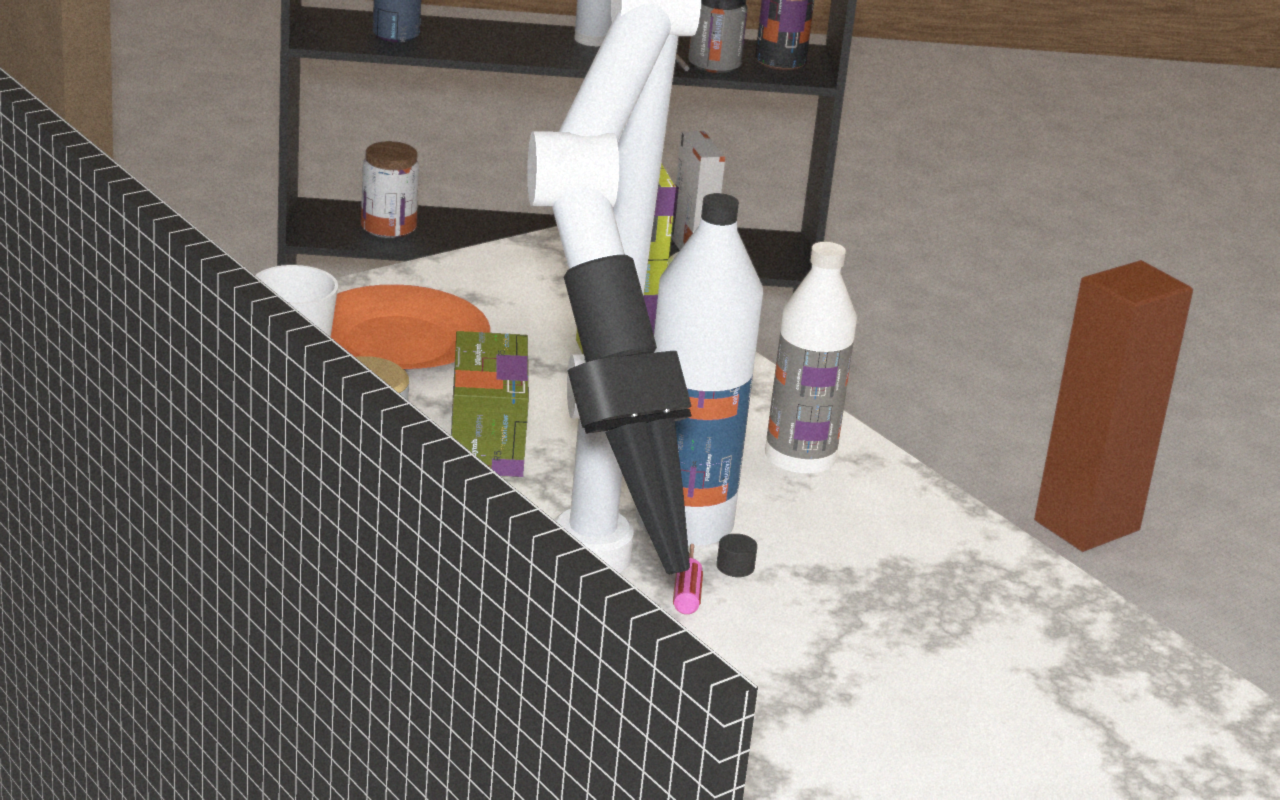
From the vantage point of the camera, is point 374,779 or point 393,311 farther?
point 393,311

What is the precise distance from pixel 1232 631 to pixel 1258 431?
614 millimetres

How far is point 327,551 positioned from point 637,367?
10.49 inches

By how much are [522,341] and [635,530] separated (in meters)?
0.230

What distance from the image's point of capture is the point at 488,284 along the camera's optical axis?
2514mm

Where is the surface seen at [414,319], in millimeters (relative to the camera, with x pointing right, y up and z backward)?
(-227, 81, -2423)

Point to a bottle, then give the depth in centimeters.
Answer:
(712, 362), 201.7 centimeters

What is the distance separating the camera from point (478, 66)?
131.80 inches

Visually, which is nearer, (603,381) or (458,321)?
(603,381)

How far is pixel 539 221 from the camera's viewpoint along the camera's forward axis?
3622 mm

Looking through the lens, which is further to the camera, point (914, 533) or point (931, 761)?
point (914, 533)

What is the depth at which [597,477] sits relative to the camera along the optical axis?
2009mm

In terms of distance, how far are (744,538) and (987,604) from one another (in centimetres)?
21.5

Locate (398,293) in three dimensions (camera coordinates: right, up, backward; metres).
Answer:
(-0.245, 0.108, -2.444)

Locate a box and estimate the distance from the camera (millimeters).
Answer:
[492,398], 2139 millimeters

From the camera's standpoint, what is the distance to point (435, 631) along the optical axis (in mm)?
1446

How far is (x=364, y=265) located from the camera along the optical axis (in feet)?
13.604

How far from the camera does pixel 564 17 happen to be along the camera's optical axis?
529.7cm

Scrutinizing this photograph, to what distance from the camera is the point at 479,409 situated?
2144mm
